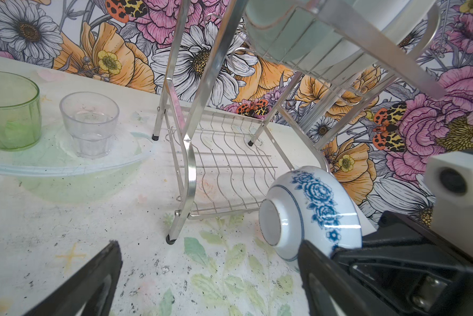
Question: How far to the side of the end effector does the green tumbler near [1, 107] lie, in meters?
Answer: Something like 0.272 meters left.

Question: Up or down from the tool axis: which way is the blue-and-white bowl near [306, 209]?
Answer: It's down in the gripper's frame.

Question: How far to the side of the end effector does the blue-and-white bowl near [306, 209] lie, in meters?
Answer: Something like 0.095 meters right.

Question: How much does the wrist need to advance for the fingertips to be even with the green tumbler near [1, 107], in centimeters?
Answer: About 17.6 centimeters along the axis.

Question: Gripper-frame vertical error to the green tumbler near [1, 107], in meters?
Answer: Go 0.029 meters up.

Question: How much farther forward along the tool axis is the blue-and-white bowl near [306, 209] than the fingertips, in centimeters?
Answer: Estimated 6.9 centimeters.

